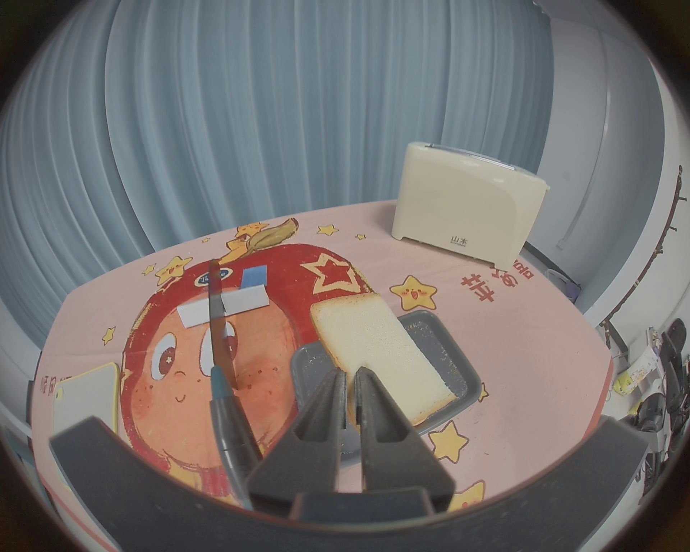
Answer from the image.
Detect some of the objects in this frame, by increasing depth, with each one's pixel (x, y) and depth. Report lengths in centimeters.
dark gray tray: [310, 363]; 16.6 cm
cream toaster: [477, 206]; 22.6 cm
blue block: [257, 276]; 26.0 cm

